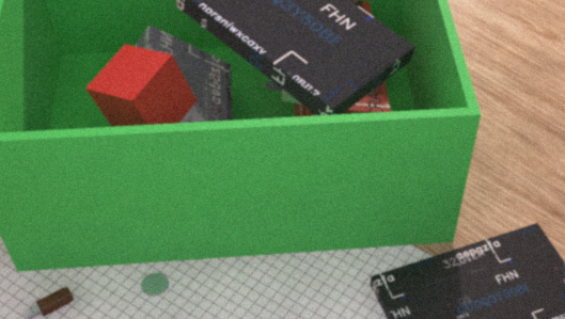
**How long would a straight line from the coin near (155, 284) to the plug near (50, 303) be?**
about 8.9 centimetres

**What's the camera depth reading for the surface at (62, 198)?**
about 70.2 centimetres

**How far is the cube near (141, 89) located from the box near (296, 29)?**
about 15.3 centimetres

